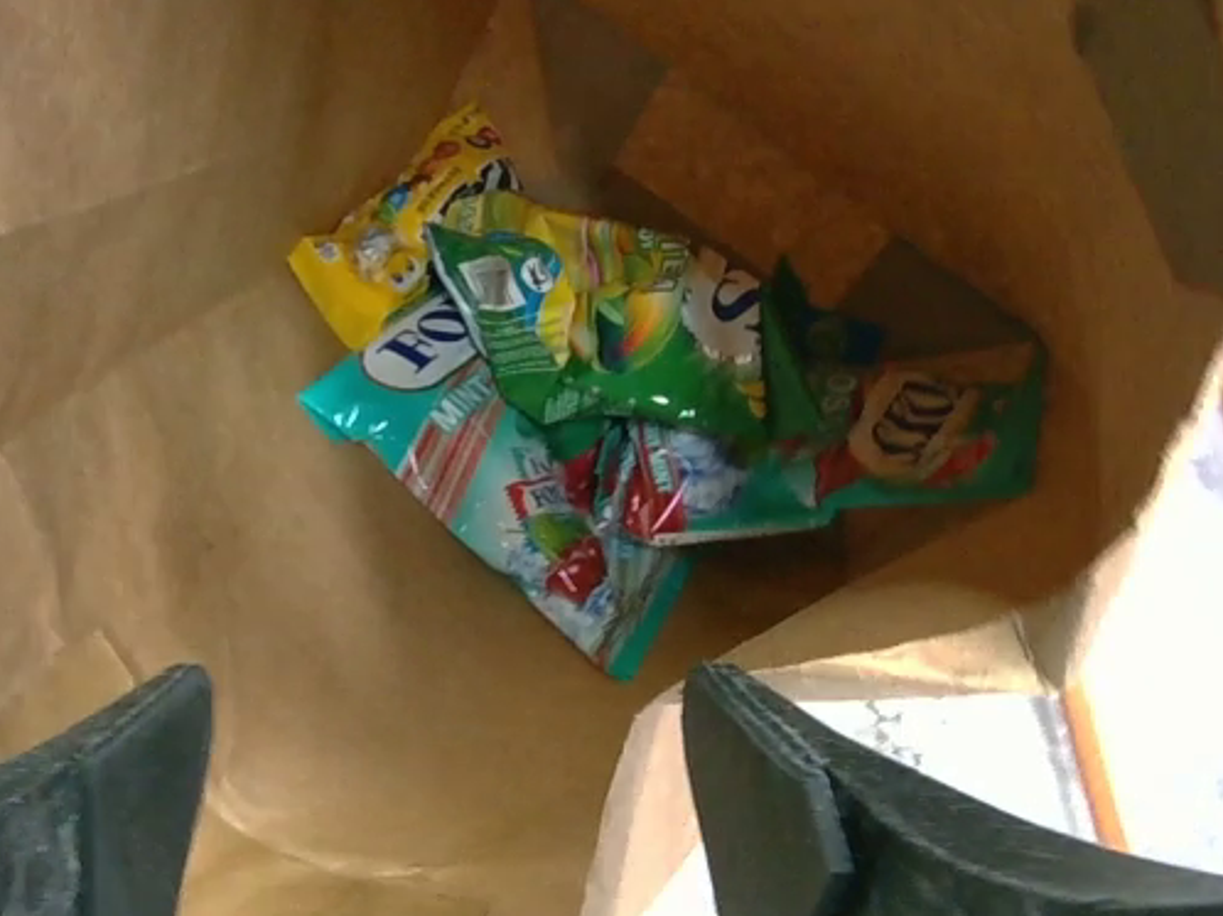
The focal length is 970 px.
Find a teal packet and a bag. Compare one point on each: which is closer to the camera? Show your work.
Teal packet: pixel (512, 485), depth ~ 34.7 cm
Bag: pixel (450, 809), depth ~ 28.6 cm
Depths: 28.6 < 34.7
Closer to the camera: bag
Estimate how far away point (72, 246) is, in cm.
19.9
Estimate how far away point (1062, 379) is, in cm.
31.2
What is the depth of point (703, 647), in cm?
34.5
